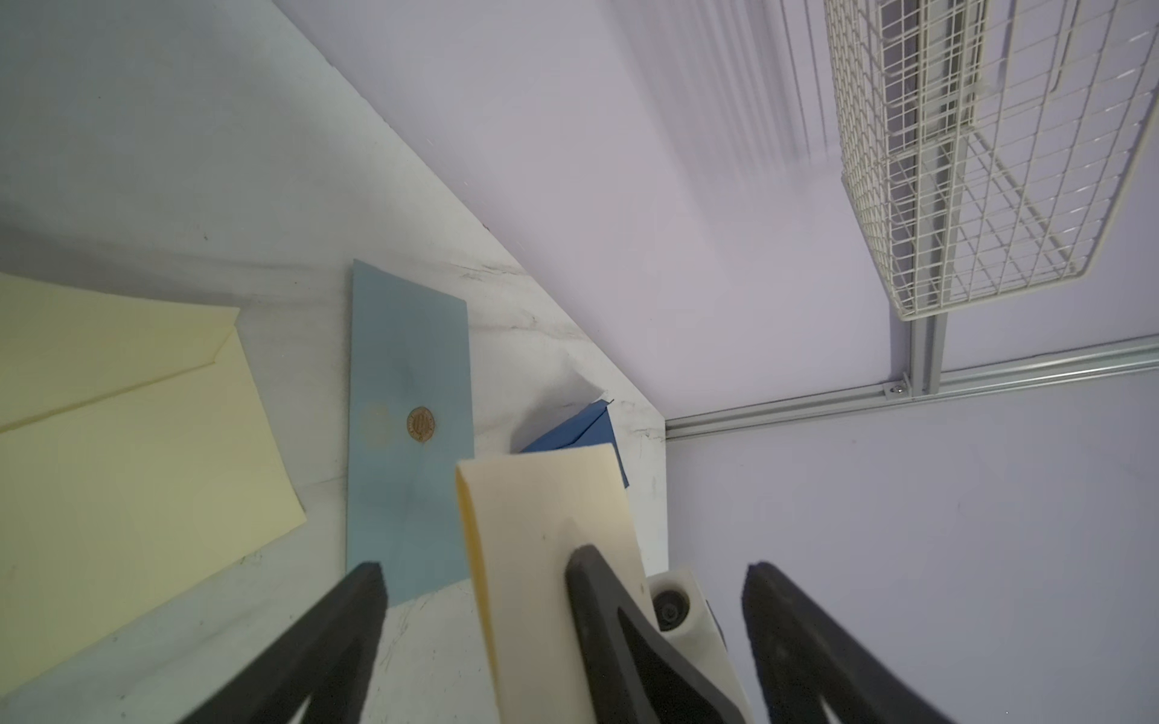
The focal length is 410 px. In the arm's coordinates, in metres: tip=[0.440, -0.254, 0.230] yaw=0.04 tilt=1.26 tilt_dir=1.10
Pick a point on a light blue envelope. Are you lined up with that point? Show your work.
Light blue envelope: pixel (408, 408)
Where the gripper would land, going straight down: (210, 596)
Offset right in the image ≈ 0.080 m
Offset up in the image ≈ 0.118 m
Image right, in the arm's axes = (cos(yaw), sin(yaw)) = (cos(0.04), sin(0.04)) = (0.999, 0.040)
Image up, in the arm's axes = (-sin(yaw), cos(yaw)) = (-0.040, 0.999)
Move = offset right * image right + offset up * image up = 0.080 * (0.999, 0.040) + 0.118 * (-0.040, 0.999) = (0.075, 0.121) m
New position = tip + move = (0.440, -0.254) + (0.075, 0.121) = (0.515, -0.133) m
Length of the move = sqrt(0.075^2 + 0.121^2) = 0.142 m
Lined up (within 0.02 m)? 0.142 >= 0.02, so no
